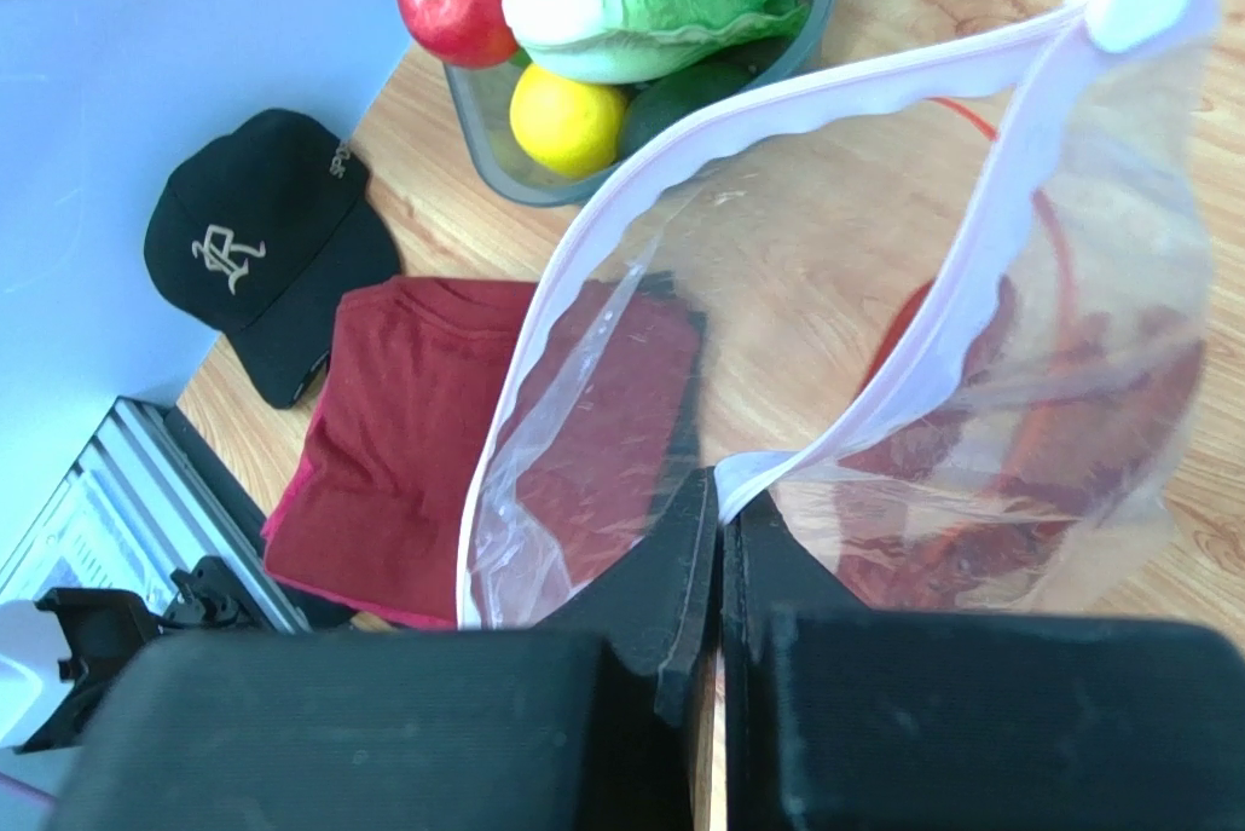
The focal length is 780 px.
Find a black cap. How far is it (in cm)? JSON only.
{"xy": [255, 240], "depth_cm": 57.6}
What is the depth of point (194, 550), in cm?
61.8
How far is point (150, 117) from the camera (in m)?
0.59
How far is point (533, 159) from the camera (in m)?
0.51
